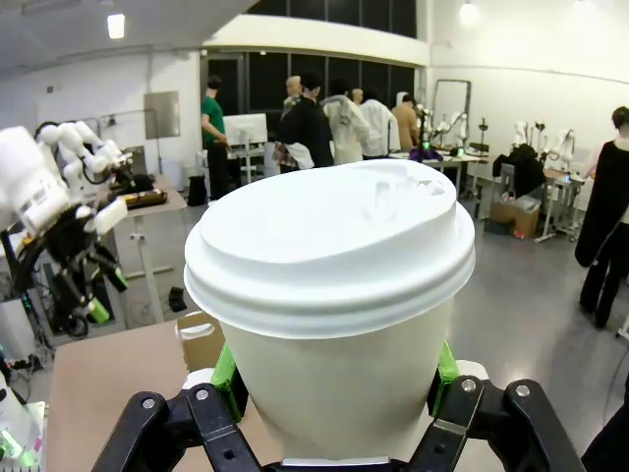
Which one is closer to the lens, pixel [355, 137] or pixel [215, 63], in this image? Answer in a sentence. It's pixel [355, 137].
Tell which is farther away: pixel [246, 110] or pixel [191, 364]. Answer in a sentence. Pixel [246, 110] is the farther one.
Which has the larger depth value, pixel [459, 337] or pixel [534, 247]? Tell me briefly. Farther: pixel [534, 247]
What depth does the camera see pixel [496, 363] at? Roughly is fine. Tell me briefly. Approximately 7 feet.
